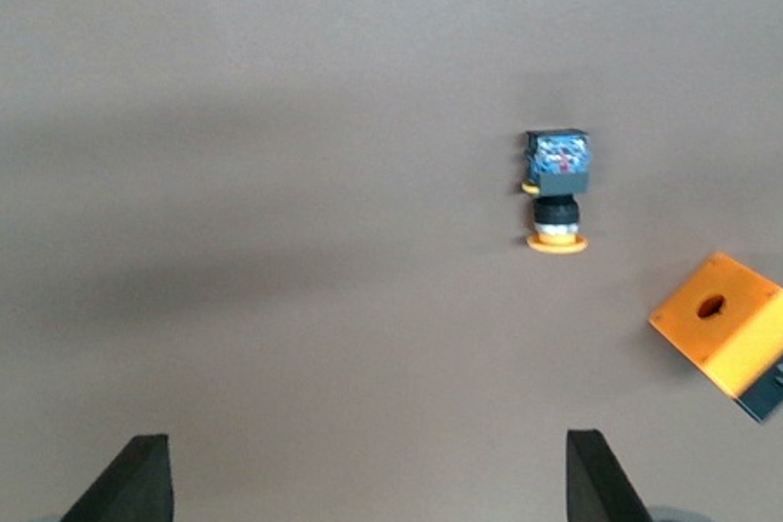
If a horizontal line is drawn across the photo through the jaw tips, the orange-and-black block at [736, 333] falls above it.
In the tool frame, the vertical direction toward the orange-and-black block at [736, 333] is down.
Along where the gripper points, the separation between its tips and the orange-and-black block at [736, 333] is 24 centimetres.
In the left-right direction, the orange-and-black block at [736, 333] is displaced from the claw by 21 centimetres to the right.
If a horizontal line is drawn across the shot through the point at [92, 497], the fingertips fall above it.
